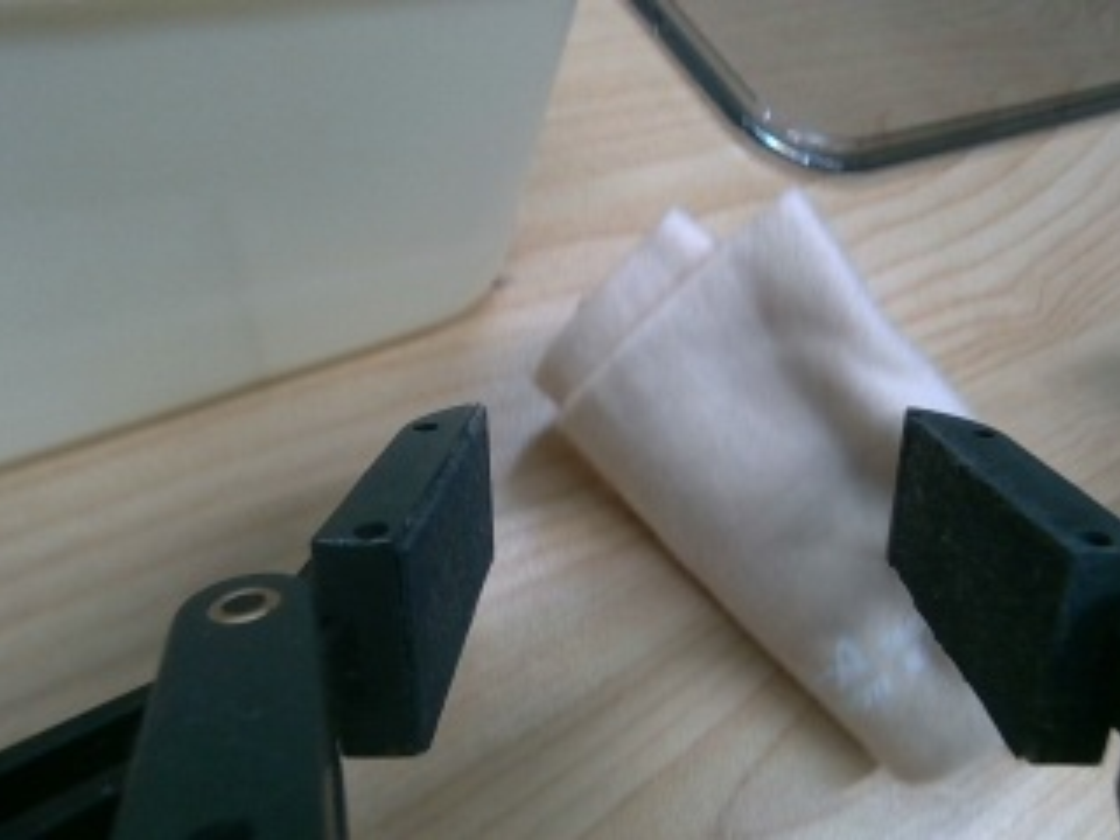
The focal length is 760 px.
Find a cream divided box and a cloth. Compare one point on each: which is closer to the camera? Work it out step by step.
Cream divided box: at (201, 183), depth ≈ 8.7 cm
Cloth: at (729, 376), depth ≈ 12.4 cm
Compare the depths: 8.7 < 12.4
Answer: cream divided box
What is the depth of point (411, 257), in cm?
12.1
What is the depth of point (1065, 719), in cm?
6.9
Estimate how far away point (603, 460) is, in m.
0.130
